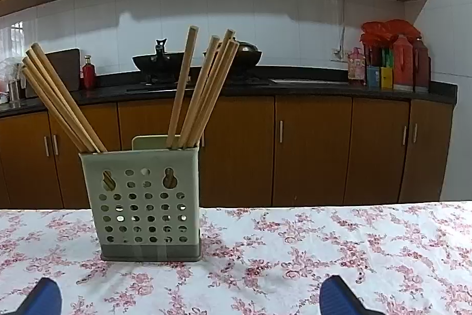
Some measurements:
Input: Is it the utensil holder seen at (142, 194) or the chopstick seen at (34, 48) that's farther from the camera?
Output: utensil holder
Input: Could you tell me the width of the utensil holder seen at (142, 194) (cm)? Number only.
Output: 12.9
